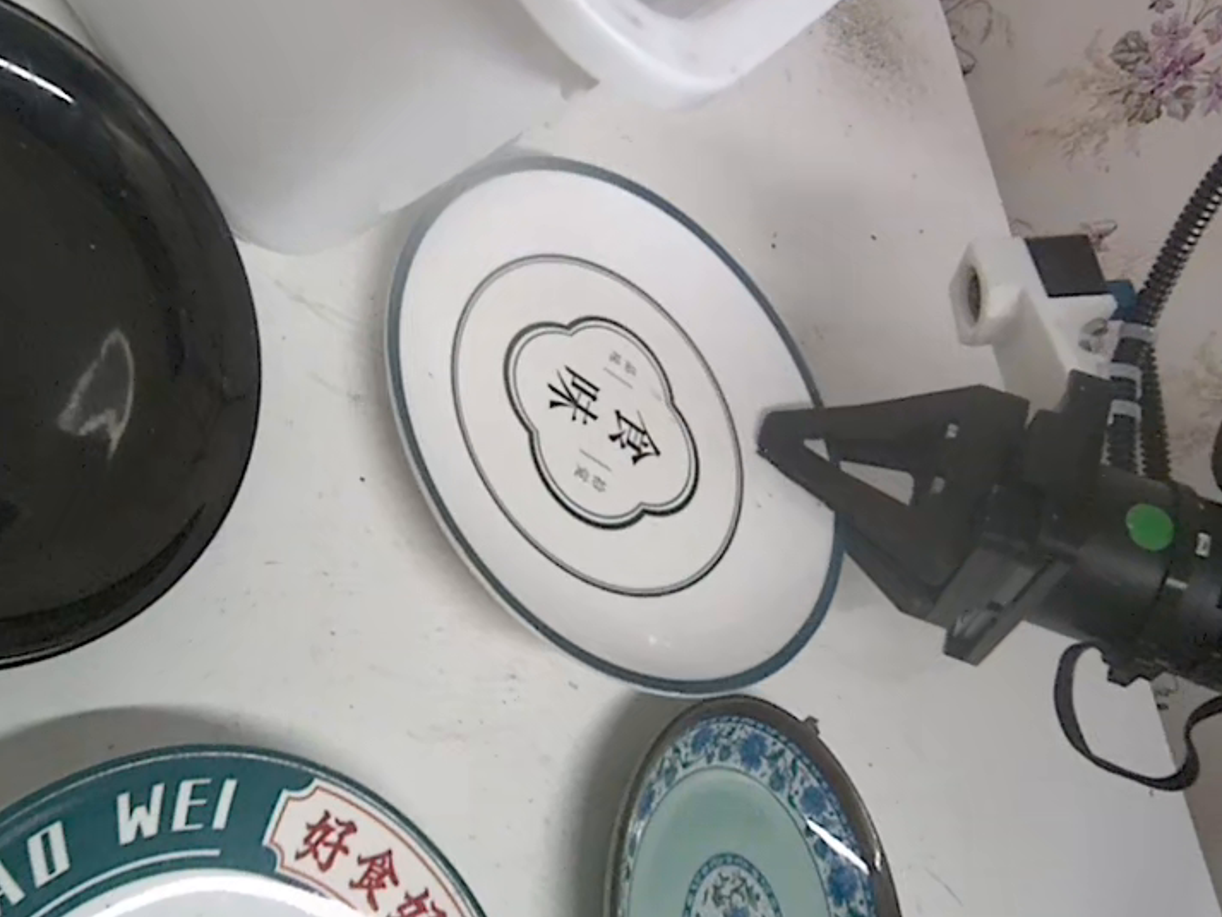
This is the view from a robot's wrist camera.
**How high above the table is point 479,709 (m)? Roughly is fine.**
0.00 m

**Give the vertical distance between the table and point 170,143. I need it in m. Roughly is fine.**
0.02 m

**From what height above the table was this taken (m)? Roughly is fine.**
0.25 m

